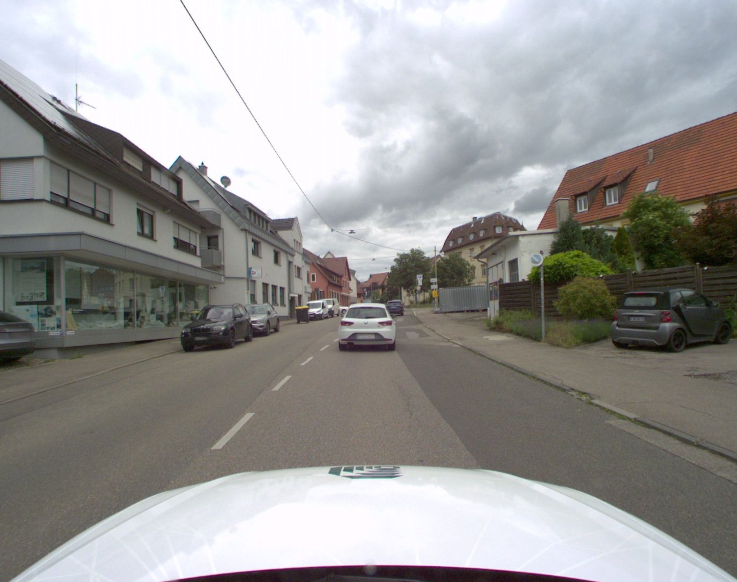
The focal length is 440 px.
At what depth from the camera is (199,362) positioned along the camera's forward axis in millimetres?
12056

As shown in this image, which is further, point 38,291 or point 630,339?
point 38,291

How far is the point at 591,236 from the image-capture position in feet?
69.1

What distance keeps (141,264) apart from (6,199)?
4.55m

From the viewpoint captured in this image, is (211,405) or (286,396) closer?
(211,405)

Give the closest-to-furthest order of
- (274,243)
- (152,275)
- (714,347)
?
(714,347) → (152,275) → (274,243)

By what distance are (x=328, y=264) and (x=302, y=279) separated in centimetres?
2758

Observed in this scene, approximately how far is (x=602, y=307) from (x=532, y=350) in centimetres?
402

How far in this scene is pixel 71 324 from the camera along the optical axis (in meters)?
14.4

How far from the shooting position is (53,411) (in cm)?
682

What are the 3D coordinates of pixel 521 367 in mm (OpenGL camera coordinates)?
(3303, -1654, -9565)

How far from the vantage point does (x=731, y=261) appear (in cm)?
1256

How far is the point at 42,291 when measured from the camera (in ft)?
46.4

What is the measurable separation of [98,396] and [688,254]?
15.9 meters

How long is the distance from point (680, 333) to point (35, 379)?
1542 cm

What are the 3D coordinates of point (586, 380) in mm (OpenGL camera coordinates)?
(3786, -1554, -7708)

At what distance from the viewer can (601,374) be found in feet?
26.8

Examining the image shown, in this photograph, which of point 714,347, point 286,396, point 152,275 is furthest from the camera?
point 152,275

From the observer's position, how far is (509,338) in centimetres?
1498

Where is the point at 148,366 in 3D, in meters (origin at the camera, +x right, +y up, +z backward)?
(-6.02, -2.05, -11.74)

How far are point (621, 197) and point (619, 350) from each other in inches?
1034

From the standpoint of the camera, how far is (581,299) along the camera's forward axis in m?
14.0

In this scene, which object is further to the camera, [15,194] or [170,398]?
[15,194]
